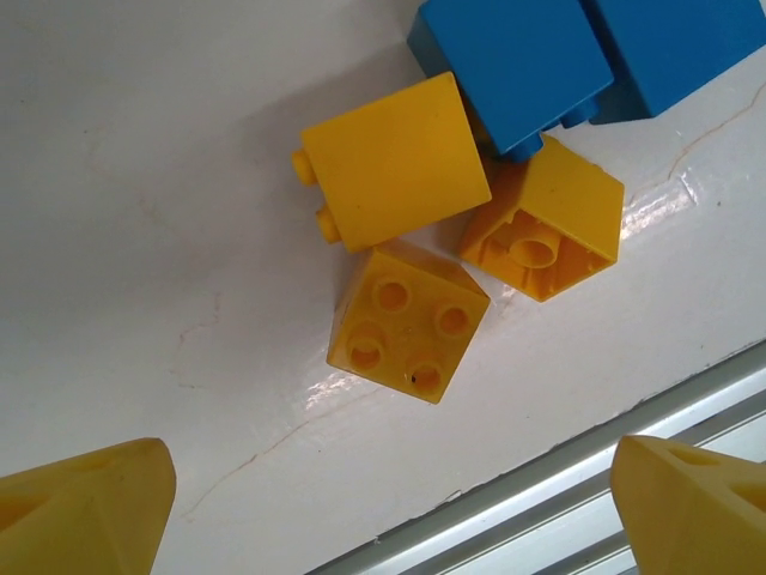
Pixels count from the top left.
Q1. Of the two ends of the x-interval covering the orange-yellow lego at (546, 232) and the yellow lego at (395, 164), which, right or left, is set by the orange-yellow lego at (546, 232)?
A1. right

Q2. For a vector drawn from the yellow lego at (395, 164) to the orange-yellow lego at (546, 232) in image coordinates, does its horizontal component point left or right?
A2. right

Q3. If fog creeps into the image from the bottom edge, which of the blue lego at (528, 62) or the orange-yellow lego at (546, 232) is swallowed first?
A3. the orange-yellow lego

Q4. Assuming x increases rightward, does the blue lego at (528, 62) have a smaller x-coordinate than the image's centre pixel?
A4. no

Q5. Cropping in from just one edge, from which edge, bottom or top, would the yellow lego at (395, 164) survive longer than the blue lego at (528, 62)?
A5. top

